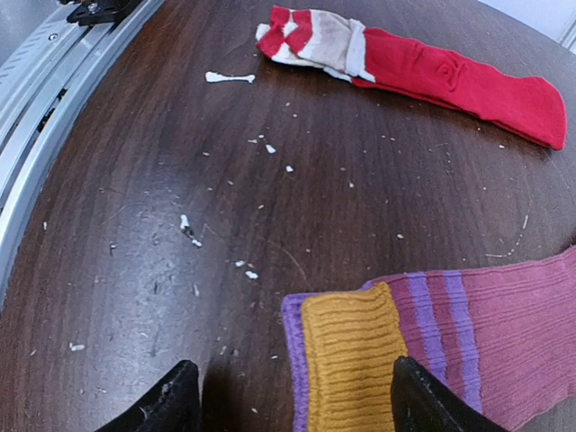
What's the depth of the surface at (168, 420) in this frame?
Maybe 0.061 m.
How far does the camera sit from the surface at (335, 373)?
About 0.096 m from the camera.
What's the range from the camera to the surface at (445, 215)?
0.148 m from the camera.
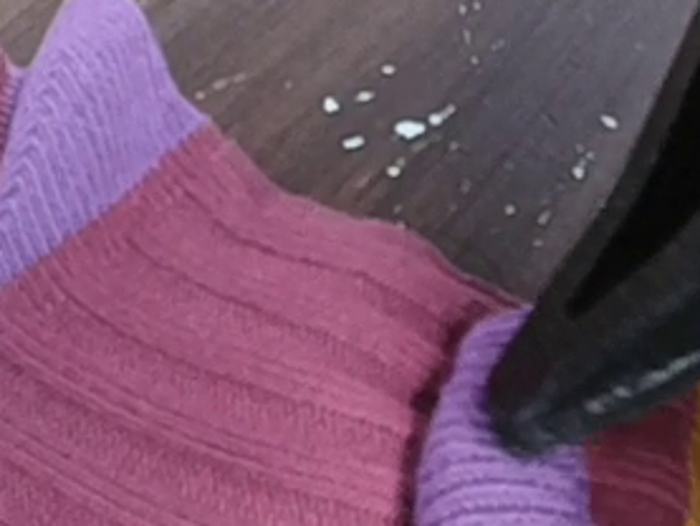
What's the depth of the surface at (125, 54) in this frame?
Maybe 0.130 m.
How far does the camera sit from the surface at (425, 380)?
About 0.111 m from the camera.
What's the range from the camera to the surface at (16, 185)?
0.117 m from the camera.
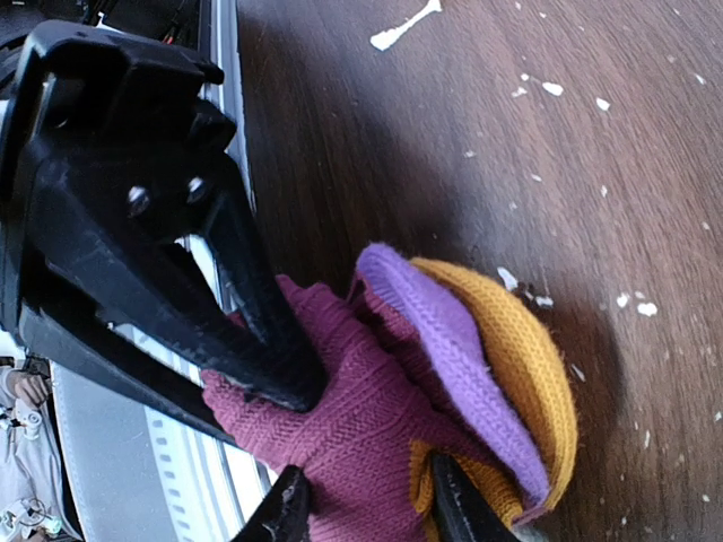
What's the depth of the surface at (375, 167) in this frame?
Maybe 0.127 m.
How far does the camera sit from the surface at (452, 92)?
About 0.113 m from the camera.
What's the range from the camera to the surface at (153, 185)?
0.077 m from the camera.
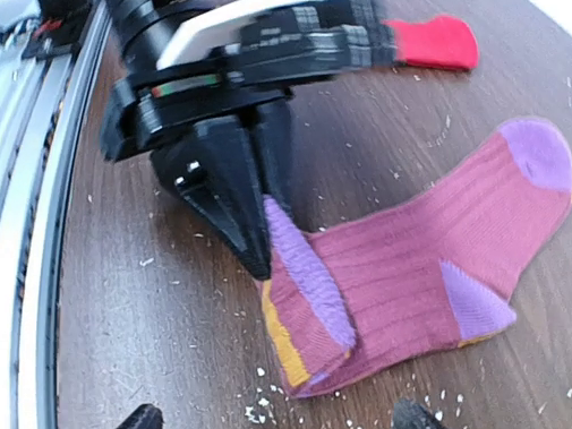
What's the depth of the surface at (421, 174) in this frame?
Maybe 0.252 m.
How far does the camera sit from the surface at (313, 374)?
About 0.143 m from the camera.
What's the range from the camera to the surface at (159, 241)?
0.210 m from the camera.
